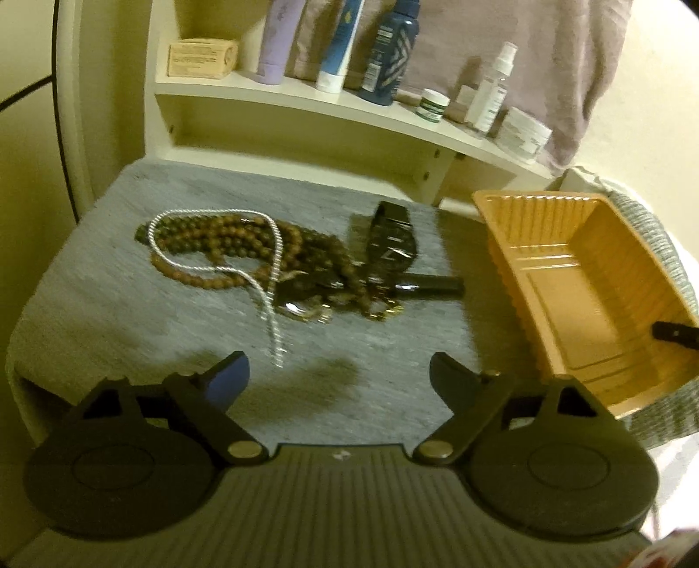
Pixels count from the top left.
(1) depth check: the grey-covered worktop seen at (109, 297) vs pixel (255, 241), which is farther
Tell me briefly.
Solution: Pixel (255, 241) is further away.
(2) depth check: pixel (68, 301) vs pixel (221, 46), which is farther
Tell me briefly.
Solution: Pixel (221, 46) is further away.
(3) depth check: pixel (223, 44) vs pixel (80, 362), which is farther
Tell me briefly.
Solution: Pixel (223, 44) is further away.
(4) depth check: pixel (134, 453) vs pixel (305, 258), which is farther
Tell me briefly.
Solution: Pixel (305, 258) is further away.
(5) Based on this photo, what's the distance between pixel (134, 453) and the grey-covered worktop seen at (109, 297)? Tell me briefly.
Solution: About 17.6 cm, straight-line.
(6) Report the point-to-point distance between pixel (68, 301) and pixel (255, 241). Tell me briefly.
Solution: Approximately 14.9 cm.
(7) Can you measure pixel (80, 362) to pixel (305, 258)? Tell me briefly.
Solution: Estimated: 17.3 cm.
